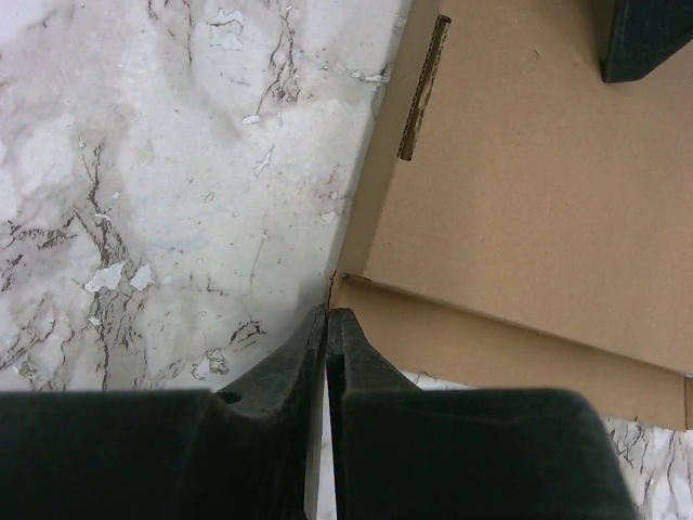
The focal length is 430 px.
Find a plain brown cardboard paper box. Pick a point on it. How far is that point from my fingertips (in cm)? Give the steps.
Where the fingertips would meet: pixel (329, 314), depth ≈ 14.9 cm
Plain brown cardboard paper box: pixel (537, 213), depth ≈ 15.6 cm
Forward = object depth - fingertip depth = 15.6 - 14.9 = 0.7 cm
Right of the fingertips ≈ 7.6 cm
Down from the fingertips ≈ -3.6 cm
Distance = sqrt(forward^2 + right^2 + down^2) = sqrt(0.7^2 + 7.6^2 + (-3.6)^2) = 8.4 cm
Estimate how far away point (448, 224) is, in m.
0.148
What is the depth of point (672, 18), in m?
0.139
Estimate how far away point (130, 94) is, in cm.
14.1
